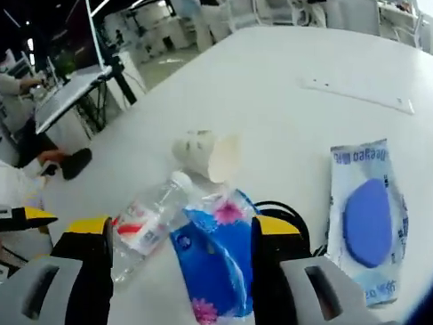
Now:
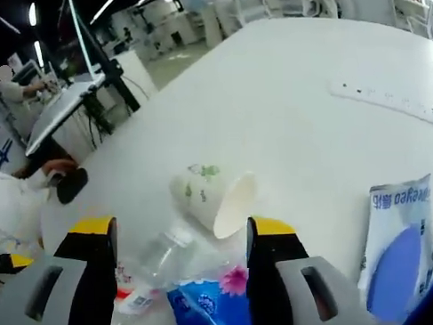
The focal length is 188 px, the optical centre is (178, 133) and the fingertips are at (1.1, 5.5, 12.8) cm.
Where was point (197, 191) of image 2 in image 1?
[194, 145]
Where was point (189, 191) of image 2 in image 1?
[188, 146]
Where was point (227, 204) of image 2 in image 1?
[218, 151]
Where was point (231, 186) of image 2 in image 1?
[220, 138]
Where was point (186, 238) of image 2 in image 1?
[186, 181]
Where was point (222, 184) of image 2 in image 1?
[213, 137]
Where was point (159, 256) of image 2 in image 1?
[165, 194]
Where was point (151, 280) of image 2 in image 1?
[159, 215]
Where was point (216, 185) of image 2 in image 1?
[209, 139]
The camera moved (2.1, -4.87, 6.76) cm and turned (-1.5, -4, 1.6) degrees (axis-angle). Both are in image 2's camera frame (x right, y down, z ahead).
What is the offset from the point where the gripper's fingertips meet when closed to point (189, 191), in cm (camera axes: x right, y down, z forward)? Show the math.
Match in image 1: (188, 146)
Lens distortion: small
With the camera's turn undone = (188, 146) rotated by (1.5, 4, -1.6) degrees = (202, 141)
Shift in y = 141 - 191 = -50 px
Pixels from centre = 141 - 133 = 8 px
Depth = (focal length * move down - pixels from centre * move ahead) / shift = (188 * (-4.87) - 8 * 6.76) / (-50) = (-915.56 - 54.08) / (-50) = -969.64 / (-50) = 19.4 cm
Right of the camera ~ 1.2 cm
Down from the camera ~ 6.2 cm
From the fingertips = (right, down, depth) - fingertips = (1.2, 6.2, 19.4) - (1.1, 5.5, 12.8) = (0.1, 0.7, 6.6) cm
If I closed now, would that point be between the fingertips? no
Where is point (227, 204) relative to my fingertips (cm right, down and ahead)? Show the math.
Match in image 1: (218, 151)
Lens distortion: too large to triangulate
Estimated depth ~ 15.5 cm
Right of the camera ~ 4.3 cm
Down from the camera ~ 6.3 cm
From the fingertips = (right, down, depth) - fingertips = (4.3, 6.3, 15.5) - (1.1, 5.5, 12.8) = (3.2, 0.8, 2.7) cm
If I closed now, would that point be between the fingertips? no
